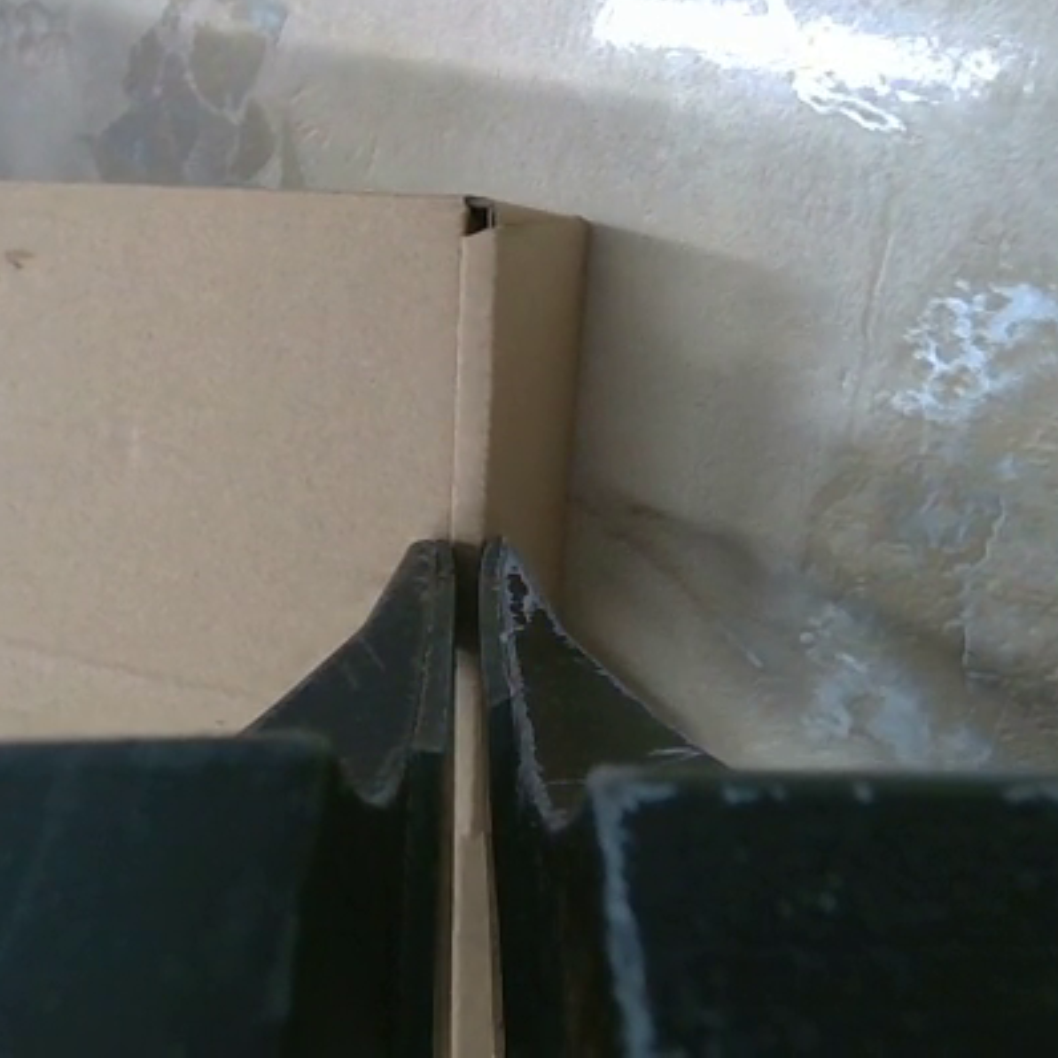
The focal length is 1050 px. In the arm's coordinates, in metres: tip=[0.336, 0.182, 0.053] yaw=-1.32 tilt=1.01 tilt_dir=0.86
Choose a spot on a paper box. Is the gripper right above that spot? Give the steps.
Paper box: at (83, 458)
Where the gripper would land: (643, 519)
Offset right in the picture ~ -0.062 m
Offset up in the picture ~ 0.012 m
Picture right, in the arm's axes = (cos(yaw), sin(yaw)) = (cos(-1.32), sin(-1.32)) = (0.248, -0.969)
Picture up, in the arm's axes = (-sin(yaw), cos(yaw)) = (0.969, 0.248)
Move = offset right * picture right + offset up * picture up = -0.062 * (0.248, -0.969) + 0.012 * (0.969, 0.248) = (-0.004, 0.063) m
Goal = tip + move = (0.336, 0.182) + (-0.004, 0.063) = (0.332, 0.245) m
Distance to move = sqrt((-0.004)**2 + 0.063**2) = 0.063 m
Lined up (within 0.02 m)? 0.063 >= 0.02, so no
